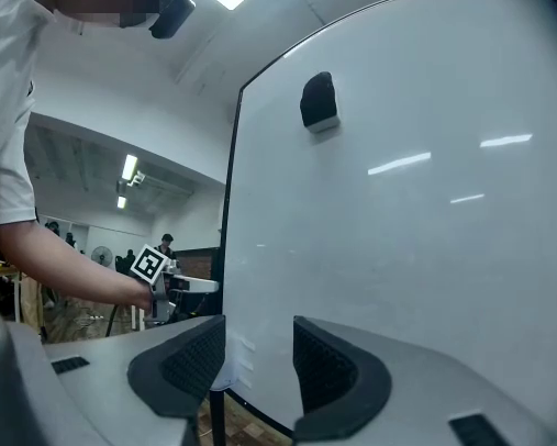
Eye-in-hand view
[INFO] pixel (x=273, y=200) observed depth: 28.5 cm
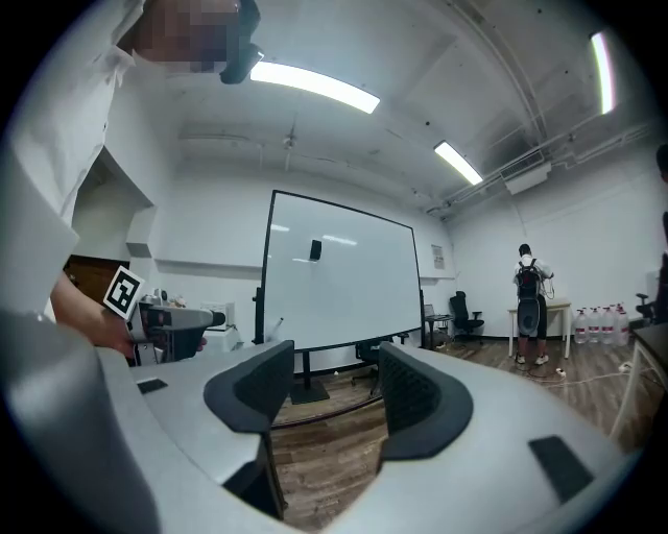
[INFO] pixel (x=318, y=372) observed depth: 201.7 cm
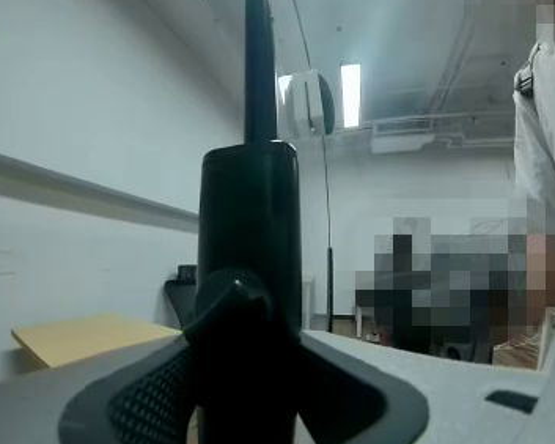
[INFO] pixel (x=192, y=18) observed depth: 164.2 cm
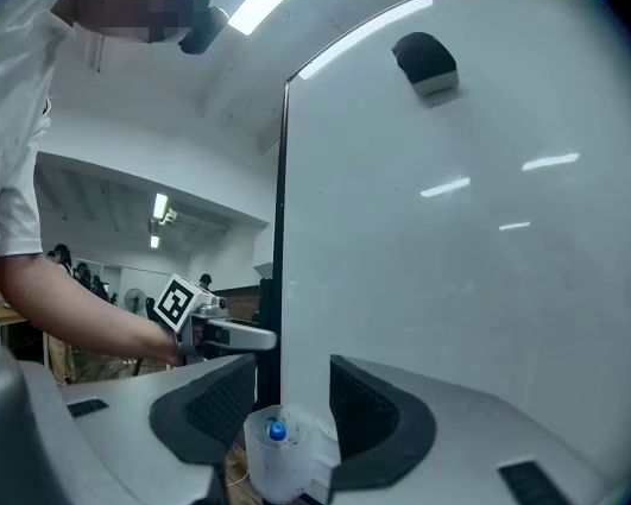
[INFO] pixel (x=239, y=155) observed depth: 203.7 cm
